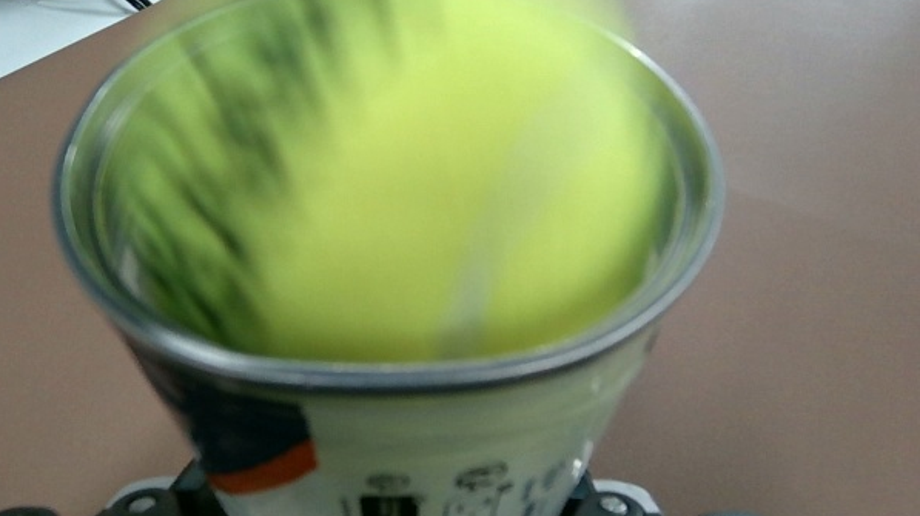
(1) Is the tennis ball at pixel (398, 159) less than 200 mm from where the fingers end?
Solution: Yes.
